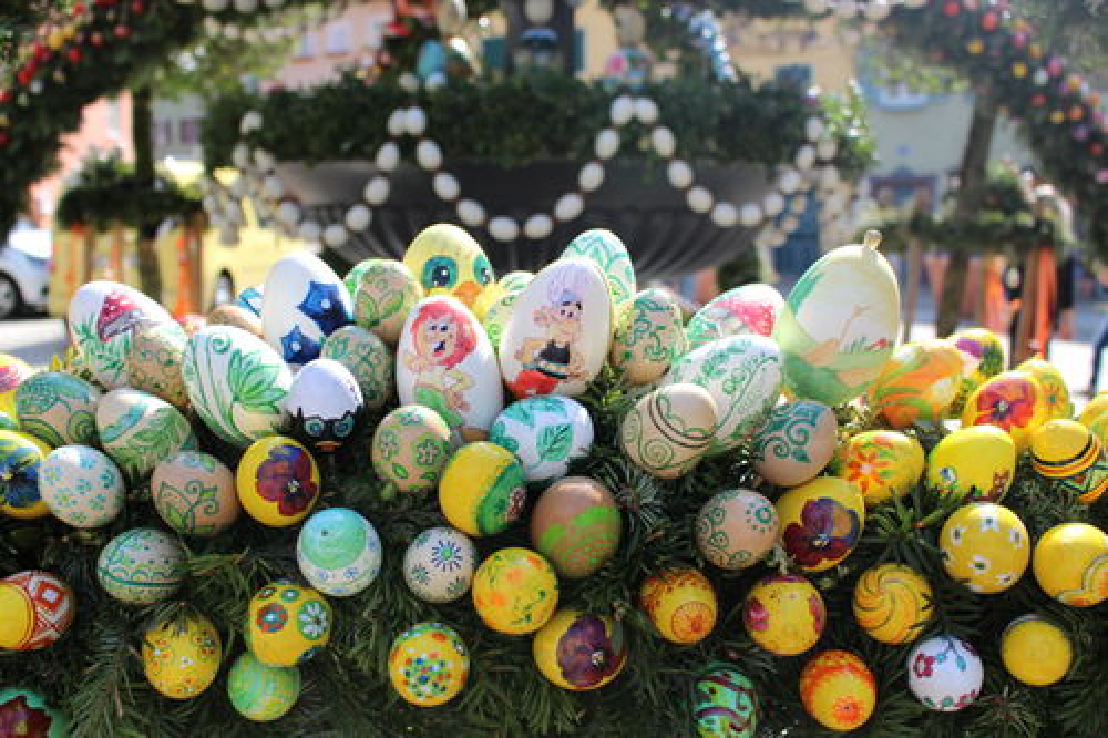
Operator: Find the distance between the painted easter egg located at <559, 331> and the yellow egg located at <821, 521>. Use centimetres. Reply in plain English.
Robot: About 16.7cm, straight-line.
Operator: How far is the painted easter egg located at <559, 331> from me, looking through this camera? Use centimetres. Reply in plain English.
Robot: Approximately 80.9cm.
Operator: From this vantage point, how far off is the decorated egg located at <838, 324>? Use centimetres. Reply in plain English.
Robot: I'd say 82.4cm.
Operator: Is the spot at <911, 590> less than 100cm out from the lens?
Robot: yes
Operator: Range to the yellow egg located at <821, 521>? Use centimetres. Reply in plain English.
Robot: That's 77.4cm.
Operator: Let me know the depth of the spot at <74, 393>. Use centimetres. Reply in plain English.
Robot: Maybe 82.2cm.
